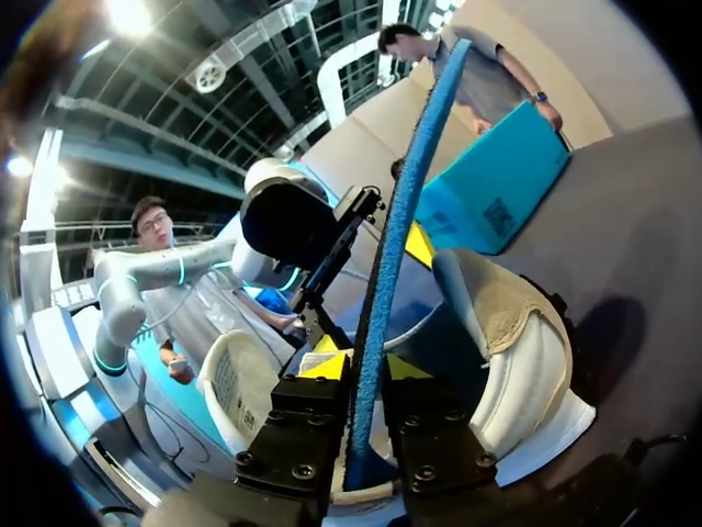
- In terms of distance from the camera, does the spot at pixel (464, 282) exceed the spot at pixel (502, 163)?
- No
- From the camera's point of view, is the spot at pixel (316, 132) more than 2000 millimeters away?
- Yes
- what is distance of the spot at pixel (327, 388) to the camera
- That's 79 millimeters.
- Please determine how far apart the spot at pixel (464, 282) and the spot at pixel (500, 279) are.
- Roughly 16 millimeters in a straight line.
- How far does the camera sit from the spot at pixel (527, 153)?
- 280 millimeters, roughly.
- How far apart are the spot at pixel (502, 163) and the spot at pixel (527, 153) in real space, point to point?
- I'd say 68 millimeters.
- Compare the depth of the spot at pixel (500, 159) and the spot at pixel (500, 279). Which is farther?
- That would be the spot at pixel (500, 159).
